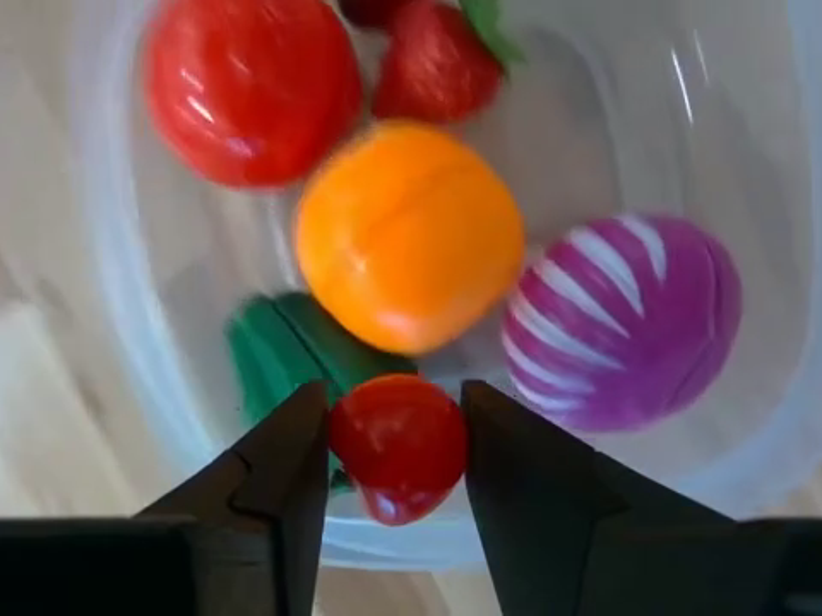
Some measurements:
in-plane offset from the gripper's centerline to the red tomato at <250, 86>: 34mm to the left, 61mm up
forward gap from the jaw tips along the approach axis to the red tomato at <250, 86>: 42mm
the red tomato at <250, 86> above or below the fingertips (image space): above
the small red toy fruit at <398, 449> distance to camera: 90mm
